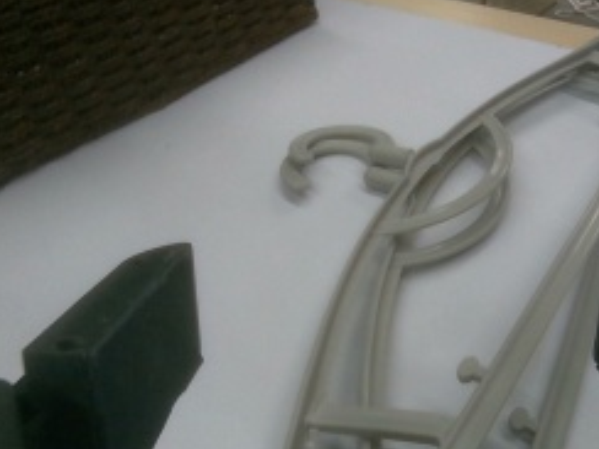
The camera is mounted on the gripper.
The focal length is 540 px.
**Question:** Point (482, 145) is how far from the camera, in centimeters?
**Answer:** 31.1cm.

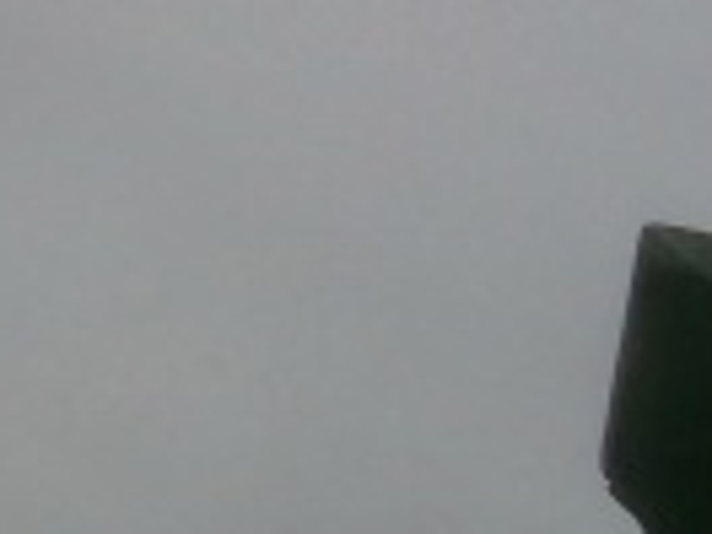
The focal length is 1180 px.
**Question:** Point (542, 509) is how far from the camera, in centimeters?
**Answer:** 24.3cm.

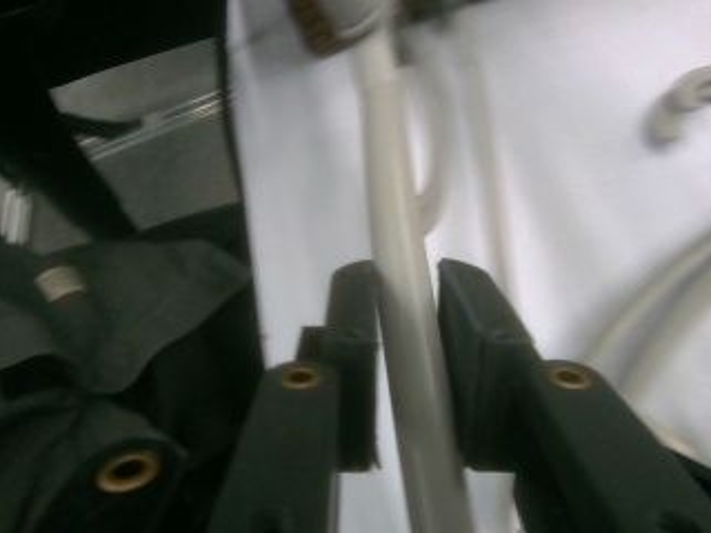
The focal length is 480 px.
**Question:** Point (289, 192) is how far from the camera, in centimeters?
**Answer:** 31.3cm.

